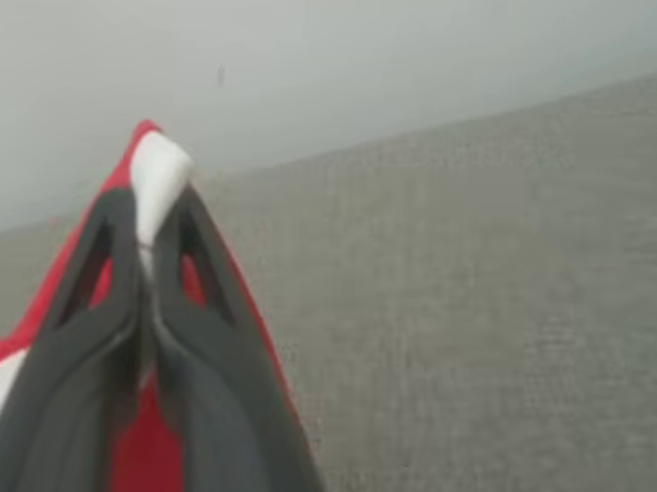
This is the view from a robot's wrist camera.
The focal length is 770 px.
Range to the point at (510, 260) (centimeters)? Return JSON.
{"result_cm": 31.9}
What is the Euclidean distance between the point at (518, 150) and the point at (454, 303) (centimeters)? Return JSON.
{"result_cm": 10.8}
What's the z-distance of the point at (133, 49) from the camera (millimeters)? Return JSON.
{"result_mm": 528}
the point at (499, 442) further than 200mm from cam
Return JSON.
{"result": true}
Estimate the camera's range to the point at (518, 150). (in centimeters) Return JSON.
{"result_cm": 38.2}
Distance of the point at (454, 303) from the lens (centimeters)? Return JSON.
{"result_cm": 30.7}
